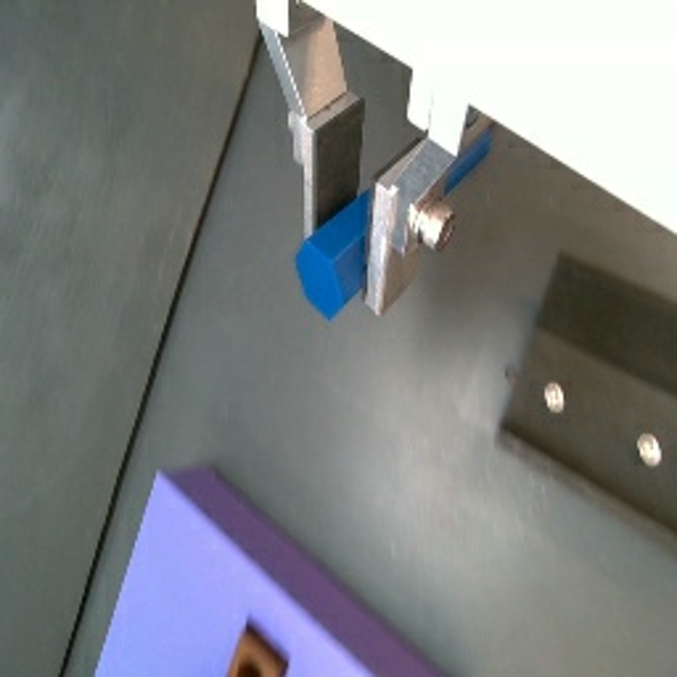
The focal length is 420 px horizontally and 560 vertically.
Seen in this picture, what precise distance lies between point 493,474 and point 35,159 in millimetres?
369

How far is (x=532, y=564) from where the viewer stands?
0.828 ft

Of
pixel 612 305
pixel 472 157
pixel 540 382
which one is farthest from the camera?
pixel 540 382

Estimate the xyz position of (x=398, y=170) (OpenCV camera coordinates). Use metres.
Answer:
(0.019, -0.036, 0.115)

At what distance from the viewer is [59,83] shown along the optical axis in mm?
305

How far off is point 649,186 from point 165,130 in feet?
1.158

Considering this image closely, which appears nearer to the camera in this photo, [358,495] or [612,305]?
[612,305]

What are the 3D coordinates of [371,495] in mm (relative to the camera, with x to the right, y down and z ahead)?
(29, 82, 294)

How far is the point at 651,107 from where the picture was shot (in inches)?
2.19

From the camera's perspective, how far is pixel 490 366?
27.1 cm

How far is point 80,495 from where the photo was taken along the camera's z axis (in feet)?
1.197

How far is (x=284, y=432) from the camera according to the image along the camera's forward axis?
32.4 cm

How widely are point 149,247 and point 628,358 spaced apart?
1.147ft

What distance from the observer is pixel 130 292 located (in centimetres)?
35.1

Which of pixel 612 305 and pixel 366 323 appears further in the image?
pixel 366 323

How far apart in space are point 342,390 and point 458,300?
9.6cm

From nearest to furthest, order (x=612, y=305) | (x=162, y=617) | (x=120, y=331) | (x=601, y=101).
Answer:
(x=601, y=101)
(x=612, y=305)
(x=162, y=617)
(x=120, y=331)

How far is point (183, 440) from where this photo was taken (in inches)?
14.15

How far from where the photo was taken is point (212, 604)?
0.272 meters

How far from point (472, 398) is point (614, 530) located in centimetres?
9.7

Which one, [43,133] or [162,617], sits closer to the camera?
[162,617]

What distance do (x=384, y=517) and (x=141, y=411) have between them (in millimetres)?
235

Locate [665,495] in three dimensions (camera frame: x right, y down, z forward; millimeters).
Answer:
(183, 63, 225)
